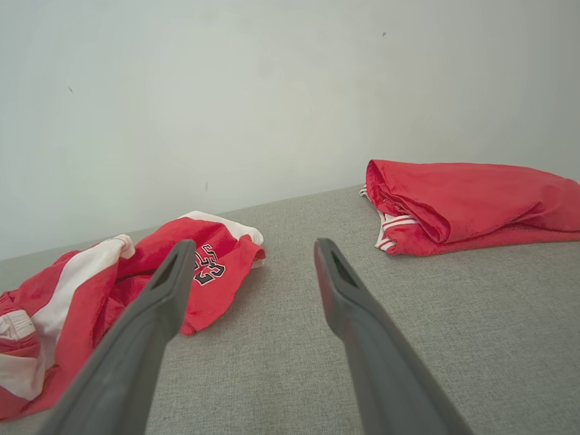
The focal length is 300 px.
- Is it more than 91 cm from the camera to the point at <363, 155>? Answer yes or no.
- No
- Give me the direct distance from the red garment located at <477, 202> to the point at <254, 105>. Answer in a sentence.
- The segment joining the red garment located at <477, 202> and the point at <254, 105> has a length of 40.7 cm.
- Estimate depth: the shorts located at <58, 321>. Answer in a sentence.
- The z-distance from the camera to the shorts located at <58, 321> is 22.8 cm.
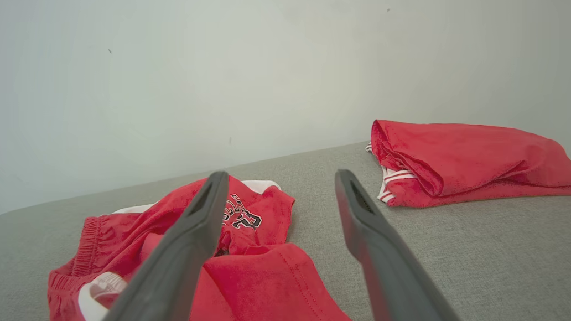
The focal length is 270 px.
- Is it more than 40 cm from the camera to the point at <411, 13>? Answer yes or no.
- Yes
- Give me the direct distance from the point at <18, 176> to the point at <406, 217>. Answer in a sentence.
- The segment joining the point at <18, 176> and the point at <406, 217> has a length of 92.1 cm.
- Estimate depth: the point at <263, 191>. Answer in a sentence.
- The z-distance from the camera to the point at <263, 191> is 33.4 cm.
